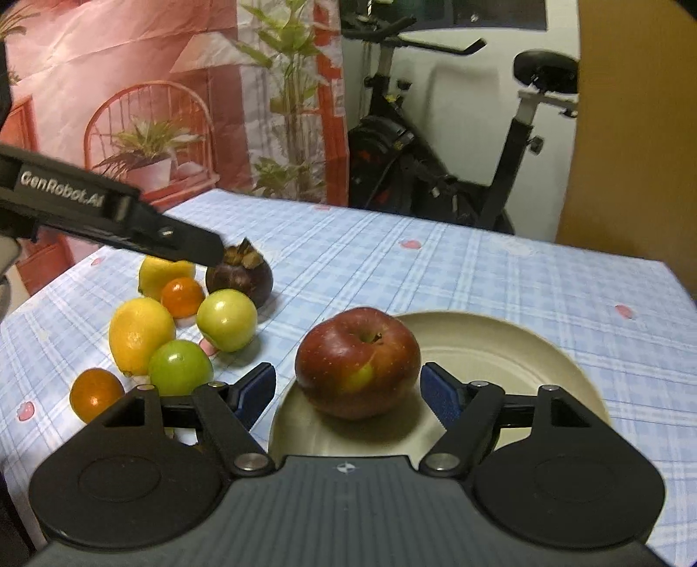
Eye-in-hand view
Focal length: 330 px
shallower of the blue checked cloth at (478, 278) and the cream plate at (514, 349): the cream plate
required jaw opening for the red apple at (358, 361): 5.8 centimeters
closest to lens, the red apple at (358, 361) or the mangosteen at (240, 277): the red apple
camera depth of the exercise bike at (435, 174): 82.4 centimeters
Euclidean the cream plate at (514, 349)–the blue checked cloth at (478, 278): 12.5 centimeters
